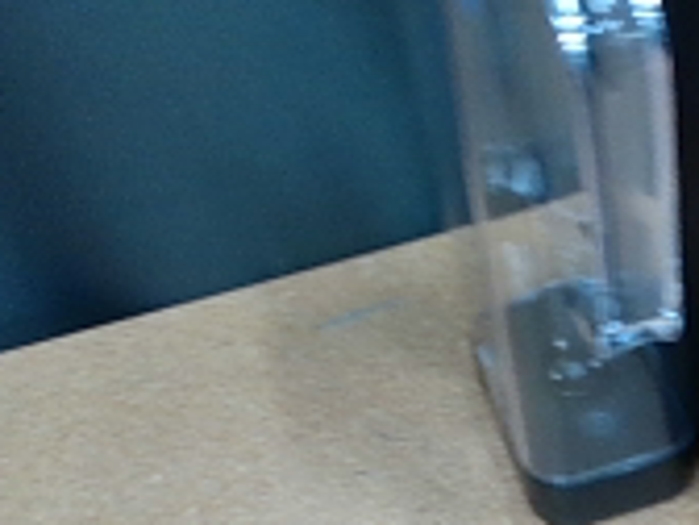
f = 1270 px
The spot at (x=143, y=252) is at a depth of 27.0in.
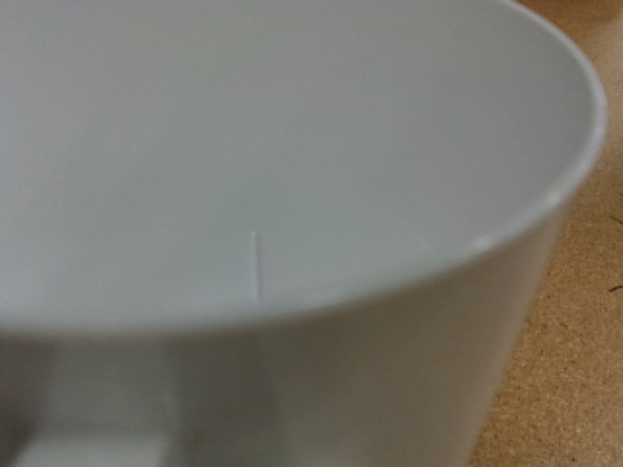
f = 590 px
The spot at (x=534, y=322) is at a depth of 12.3in.
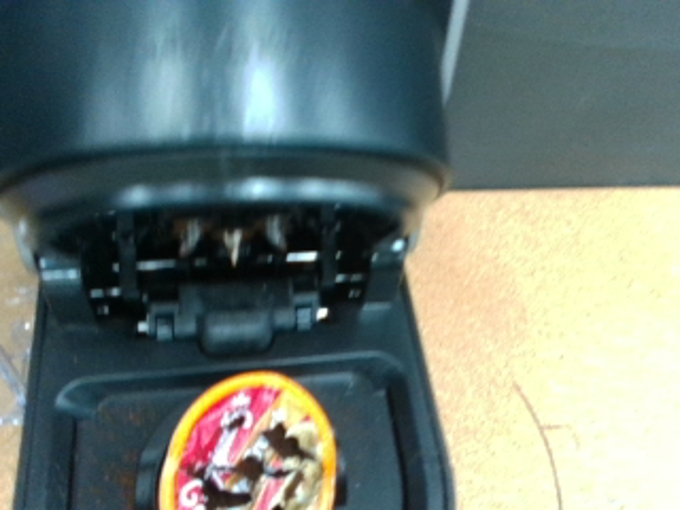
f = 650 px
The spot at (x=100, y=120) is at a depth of 4.4in.
